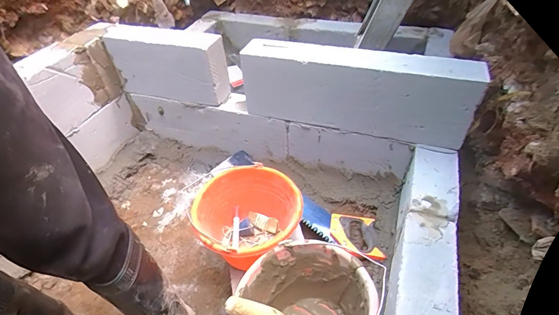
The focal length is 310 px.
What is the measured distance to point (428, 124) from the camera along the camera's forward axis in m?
0.816

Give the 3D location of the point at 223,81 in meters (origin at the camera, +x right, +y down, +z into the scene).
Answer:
(-0.180, -0.245, 1.017)

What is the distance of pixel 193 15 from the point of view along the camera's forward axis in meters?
1.547

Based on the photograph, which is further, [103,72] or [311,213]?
[103,72]

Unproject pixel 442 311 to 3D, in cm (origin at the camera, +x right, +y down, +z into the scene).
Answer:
(28.4, 26.7, 54.6)

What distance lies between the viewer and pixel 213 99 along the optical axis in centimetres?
100.9

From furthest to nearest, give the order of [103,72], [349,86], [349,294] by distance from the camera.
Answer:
[103,72], [349,86], [349,294]

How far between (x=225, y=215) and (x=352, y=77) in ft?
1.582

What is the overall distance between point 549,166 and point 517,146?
0.159 meters

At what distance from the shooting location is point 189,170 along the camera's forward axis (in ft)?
3.869

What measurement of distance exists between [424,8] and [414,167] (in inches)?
44.14

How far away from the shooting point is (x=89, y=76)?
1009 millimetres

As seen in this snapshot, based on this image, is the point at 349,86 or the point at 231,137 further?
the point at 231,137

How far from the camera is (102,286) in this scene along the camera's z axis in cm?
48.0

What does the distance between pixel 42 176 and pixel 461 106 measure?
0.837m

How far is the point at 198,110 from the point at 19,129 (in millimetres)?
705

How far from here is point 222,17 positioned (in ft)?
5.322

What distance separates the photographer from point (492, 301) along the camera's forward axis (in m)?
0.670

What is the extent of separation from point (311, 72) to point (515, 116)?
0.485 meters

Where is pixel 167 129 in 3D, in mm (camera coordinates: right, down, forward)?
(-420, -104, 1180)

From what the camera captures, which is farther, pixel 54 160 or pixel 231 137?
pixel 231 137

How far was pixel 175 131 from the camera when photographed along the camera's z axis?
117.5 centimetres

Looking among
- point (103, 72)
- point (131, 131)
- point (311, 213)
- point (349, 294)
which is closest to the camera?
point (349, 294)
